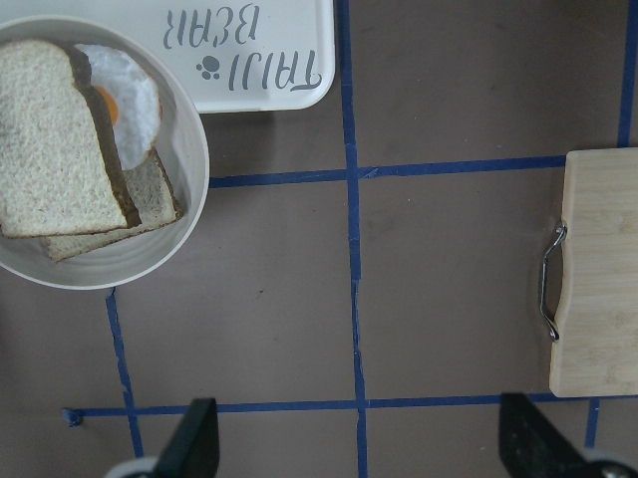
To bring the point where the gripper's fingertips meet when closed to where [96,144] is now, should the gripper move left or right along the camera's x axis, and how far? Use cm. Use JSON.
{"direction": "left", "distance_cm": 15.3}

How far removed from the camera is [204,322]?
1.512 ft

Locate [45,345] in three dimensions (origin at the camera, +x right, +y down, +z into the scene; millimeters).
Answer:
(-282, 107, 473)

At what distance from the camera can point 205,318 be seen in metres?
0.460

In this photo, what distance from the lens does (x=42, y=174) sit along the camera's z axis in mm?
294

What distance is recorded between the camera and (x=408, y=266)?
440 mm

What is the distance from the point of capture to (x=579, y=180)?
1.306 feet

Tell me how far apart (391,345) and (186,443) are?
36.3 centimetres

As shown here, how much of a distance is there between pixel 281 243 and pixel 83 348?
0.768 ft

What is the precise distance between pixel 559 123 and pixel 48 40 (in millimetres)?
394

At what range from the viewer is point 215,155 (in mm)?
420

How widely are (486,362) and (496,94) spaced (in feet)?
0.843

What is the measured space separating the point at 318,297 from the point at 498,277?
17.3 cm

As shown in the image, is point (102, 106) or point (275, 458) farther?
point (275, 458)

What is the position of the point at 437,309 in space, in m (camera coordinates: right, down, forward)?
(0.113, 0.066, 0.450)

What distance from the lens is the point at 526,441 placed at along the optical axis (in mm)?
126

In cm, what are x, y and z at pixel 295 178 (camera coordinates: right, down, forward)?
(-2.3, -5.7, 42.2)

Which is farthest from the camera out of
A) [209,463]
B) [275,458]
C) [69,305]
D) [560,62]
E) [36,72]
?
[275,458]

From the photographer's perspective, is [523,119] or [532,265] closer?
[523,119]

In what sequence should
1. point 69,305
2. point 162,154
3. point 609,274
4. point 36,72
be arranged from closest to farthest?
point 36,72
point 162,154
point 609,274
point 69,305

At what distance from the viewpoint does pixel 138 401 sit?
487 mm

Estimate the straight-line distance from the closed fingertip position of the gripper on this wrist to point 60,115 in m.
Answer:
0.253

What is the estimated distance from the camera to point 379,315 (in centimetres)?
45.3

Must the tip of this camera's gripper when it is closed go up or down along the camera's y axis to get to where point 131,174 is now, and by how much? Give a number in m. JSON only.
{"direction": "up", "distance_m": 0.106}

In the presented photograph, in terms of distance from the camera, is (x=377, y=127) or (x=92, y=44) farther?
(x=377, y=127)

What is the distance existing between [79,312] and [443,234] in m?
0.364

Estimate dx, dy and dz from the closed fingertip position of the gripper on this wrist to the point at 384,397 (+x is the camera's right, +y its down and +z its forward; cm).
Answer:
(5.4, 10.4, 31.6)
